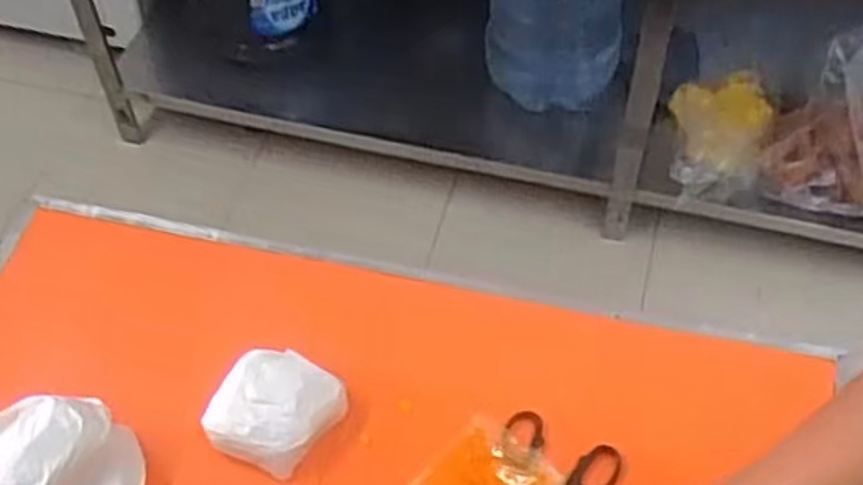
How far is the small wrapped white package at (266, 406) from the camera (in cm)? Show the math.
Edge pixels: (306, 357), (241, 462)
Physical size ≈ 8.9 cm
Apparent size = sqrt((306 - 241)^2 + (462 - 357)^2) = 123 px
Focal length ≈ 980 px
Distance from the camera = focal length * physical size / apparent size = 980 * 8.9 / 123 = 70.9 cm
